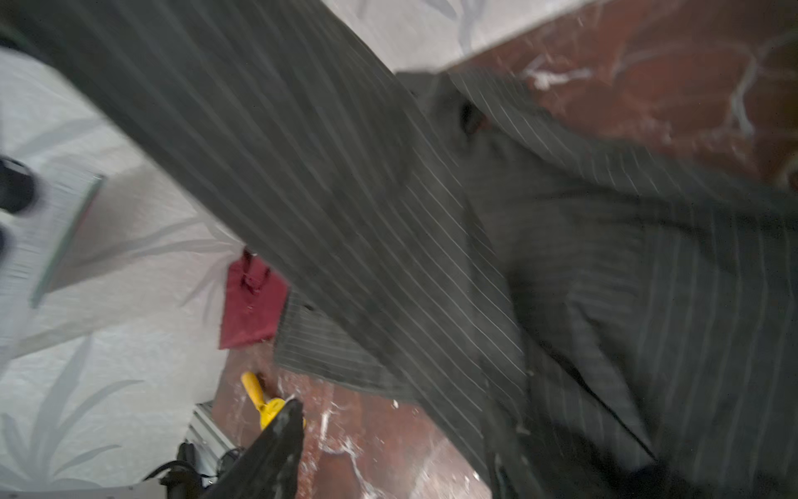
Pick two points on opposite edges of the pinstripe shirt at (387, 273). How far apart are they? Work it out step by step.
Real span ≈ 43.5 cm
Opposite edges: (342, 383), (470, 72)
Span in the image = √((470 - 342)² + (383 - 72)²) = 336 px
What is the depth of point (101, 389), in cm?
58.6
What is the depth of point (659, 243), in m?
0.251
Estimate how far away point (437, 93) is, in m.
0.388
